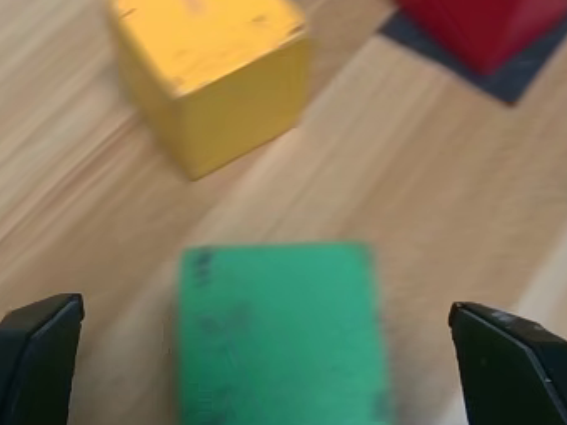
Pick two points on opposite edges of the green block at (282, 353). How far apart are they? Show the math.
Physical size ≈ 3.9 cm
Edges: (176, 357), (386, 351)
Apparent size = √((386 − 176)² + (357 − 351)²) = 210 px
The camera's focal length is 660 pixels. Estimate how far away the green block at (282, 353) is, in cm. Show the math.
Depth = focal length × physical size / apparent size = 660 × 3.9 / 210 = 12.3 cm
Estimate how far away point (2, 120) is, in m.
0.193
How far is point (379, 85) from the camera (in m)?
0.197
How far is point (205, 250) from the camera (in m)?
0.132
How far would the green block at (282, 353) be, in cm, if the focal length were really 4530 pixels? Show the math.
Depth = focal length × physical size / apparent size = 4530 × 3.9 / 210 = 84.1 cm
